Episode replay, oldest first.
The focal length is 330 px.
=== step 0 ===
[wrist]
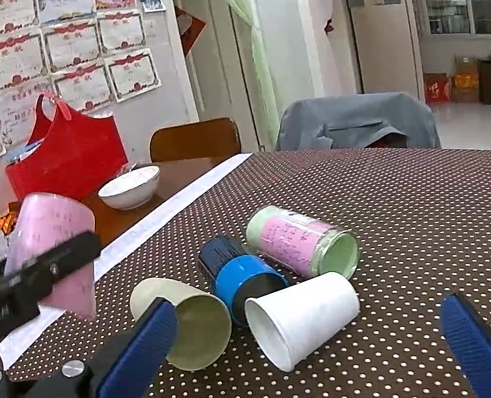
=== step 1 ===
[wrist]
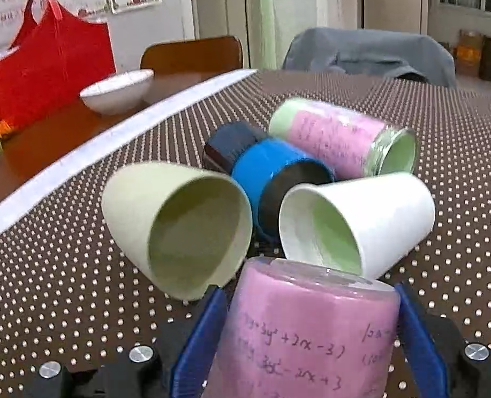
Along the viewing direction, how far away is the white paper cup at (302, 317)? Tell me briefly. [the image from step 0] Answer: The depth is 256 millimetres.
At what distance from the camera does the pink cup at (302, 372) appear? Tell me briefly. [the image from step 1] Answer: About 82 millimetres.
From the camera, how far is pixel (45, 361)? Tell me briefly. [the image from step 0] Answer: Close to 348 millimetres.
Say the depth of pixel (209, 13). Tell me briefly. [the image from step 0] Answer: About 2245 millimetres.
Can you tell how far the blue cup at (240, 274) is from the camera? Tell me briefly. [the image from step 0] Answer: Close to 318 millimetres.
